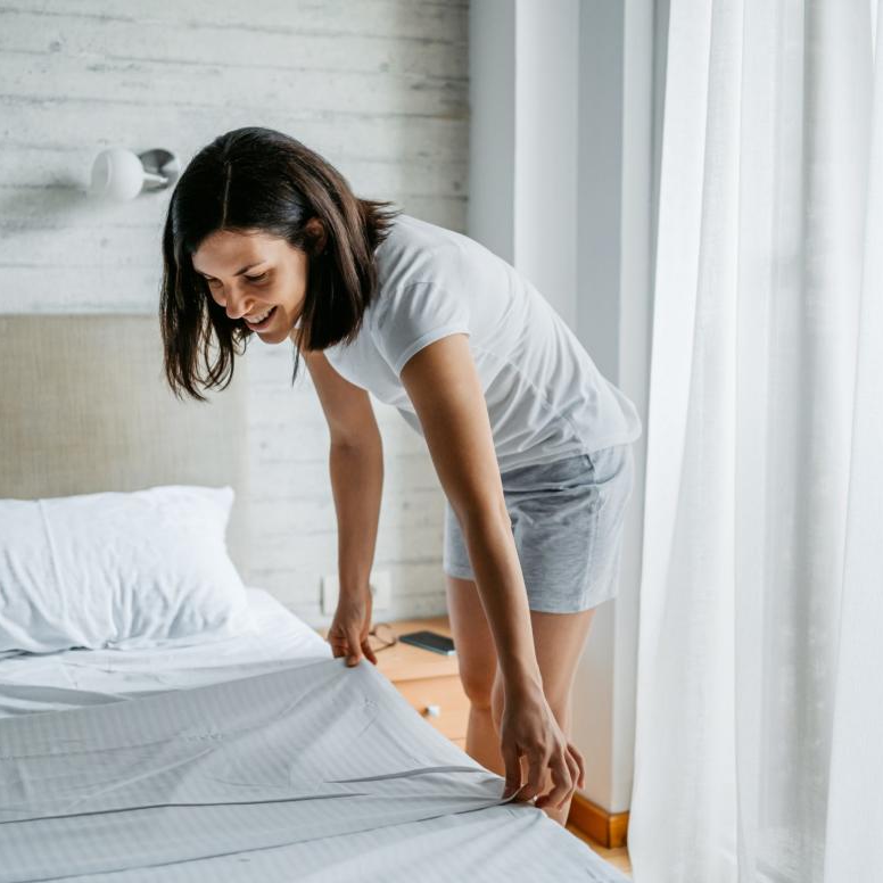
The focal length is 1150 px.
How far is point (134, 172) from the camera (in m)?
2.54
